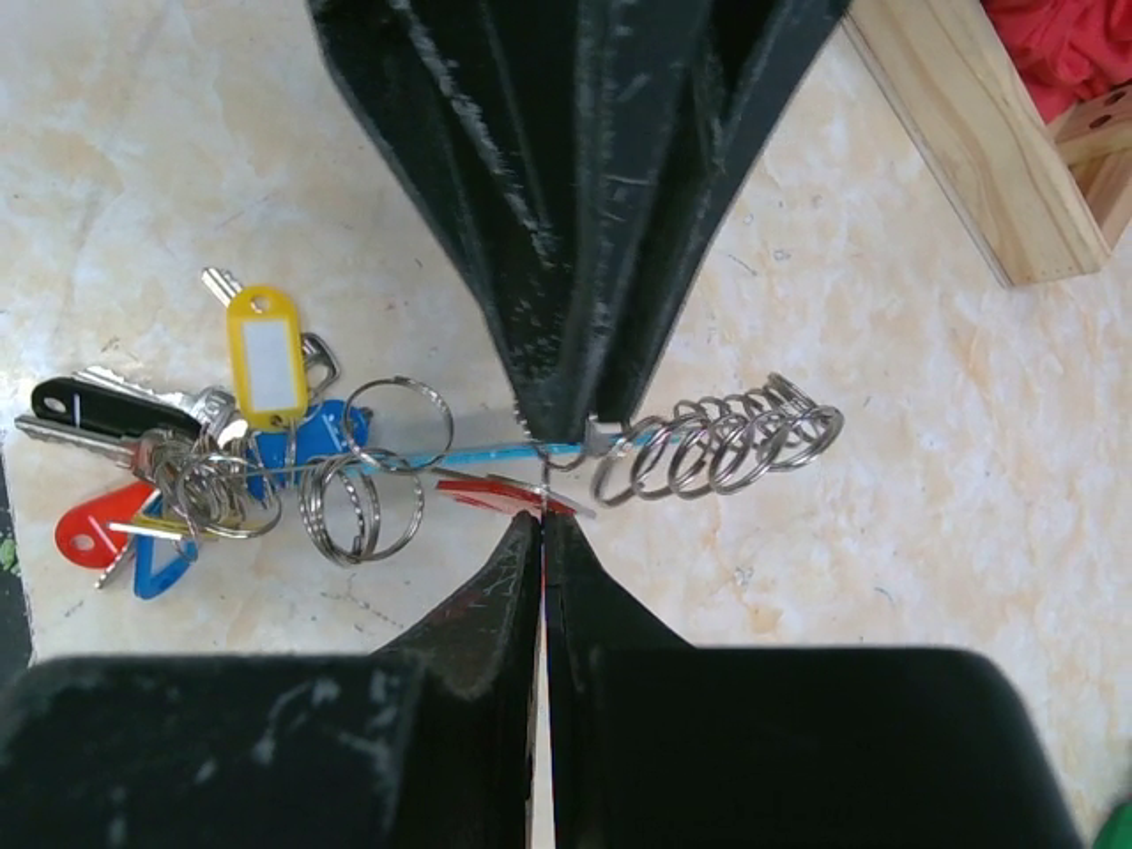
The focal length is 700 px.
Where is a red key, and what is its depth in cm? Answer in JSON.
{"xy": [89, 543], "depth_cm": 20.4}
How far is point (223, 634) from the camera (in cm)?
22.5
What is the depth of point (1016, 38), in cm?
33.9
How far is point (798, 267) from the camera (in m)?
0.339
